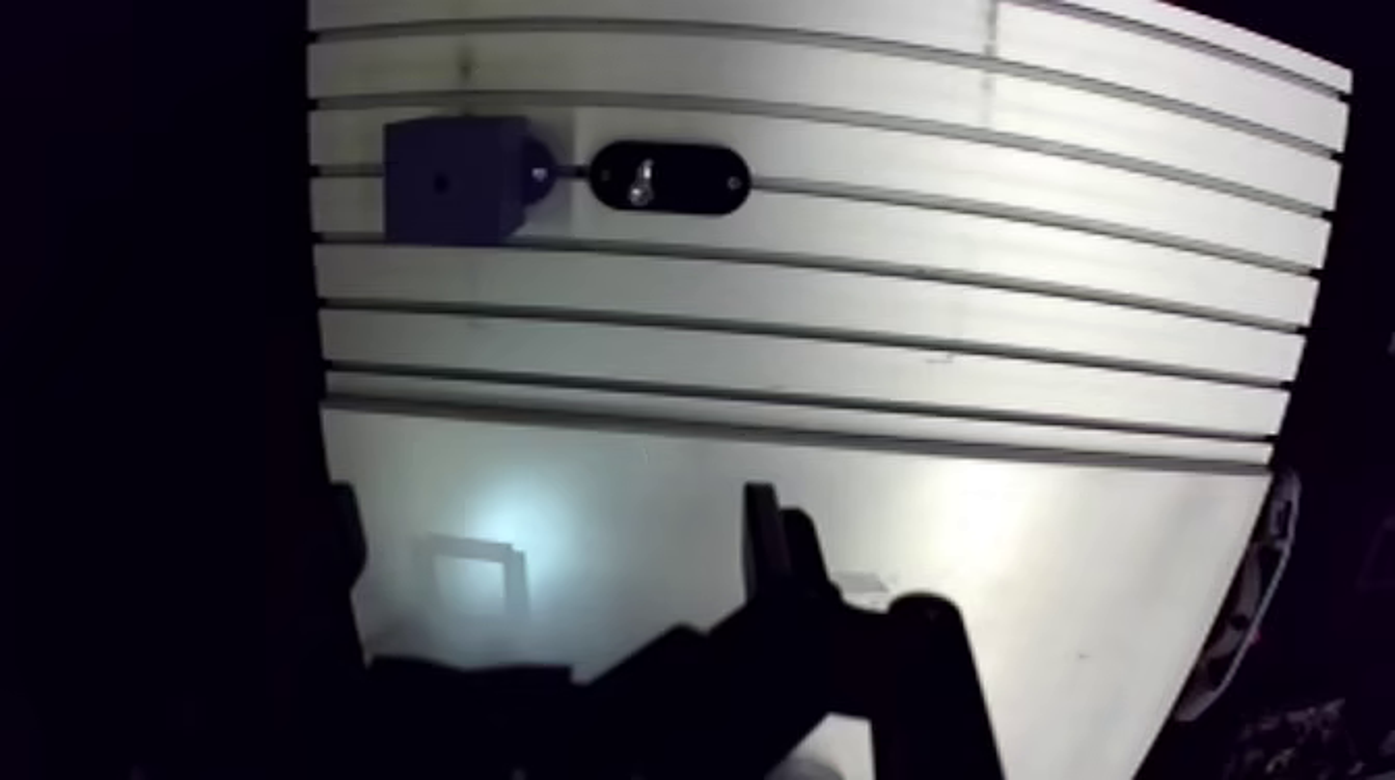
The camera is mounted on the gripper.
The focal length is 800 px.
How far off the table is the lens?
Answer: The lens's height over the table is 528mm.
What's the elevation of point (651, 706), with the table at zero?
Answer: Relative to the table, the height of point (651, 706) is 455mm.
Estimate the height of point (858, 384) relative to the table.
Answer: Point (858, 384) is 0mm above the table.
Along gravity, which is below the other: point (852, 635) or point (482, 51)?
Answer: The one that's lower is point (482, 51).
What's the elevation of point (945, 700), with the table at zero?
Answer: Relative to the table, the height of point (945, 700) is 449mm.
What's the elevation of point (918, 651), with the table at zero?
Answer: Relative to the table, the height of point (918, 651) is 439mm.
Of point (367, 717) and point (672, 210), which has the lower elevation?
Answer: The one that's lower is point (672, 210).
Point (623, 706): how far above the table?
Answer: Point (623, 706) is 455mm above the table.
